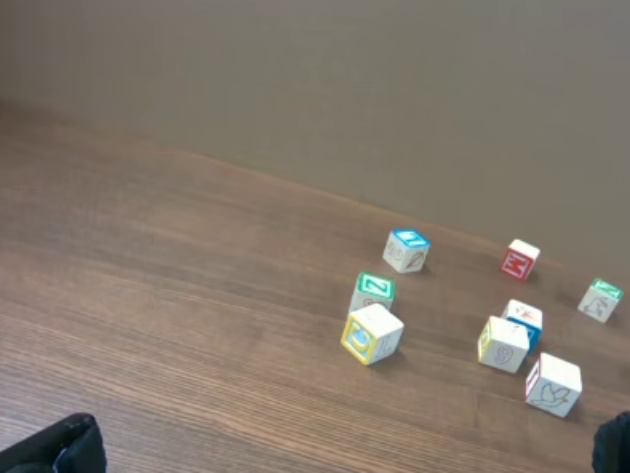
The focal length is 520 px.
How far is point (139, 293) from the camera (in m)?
0.38
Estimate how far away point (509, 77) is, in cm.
54.6
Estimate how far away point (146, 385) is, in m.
0.31
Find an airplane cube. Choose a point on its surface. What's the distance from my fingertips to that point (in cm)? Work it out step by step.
Where the fingertips would meet: at (355, 440), depth ≈ 9.5 cm
Airplane cube: at (555, 376), depth ≈ 37.5 cm
Ahead = object depth - fingertip depth = 37.5 - 9.5 = 28.0 cm
Right of the fingertips ≈ 14.2 cm
Down from the fingertips ≈ 5.3 cm
Distance = √(ahead² + right² + down²) = √(28.0² + 14.2² + 5.3²) = 31.8 cm
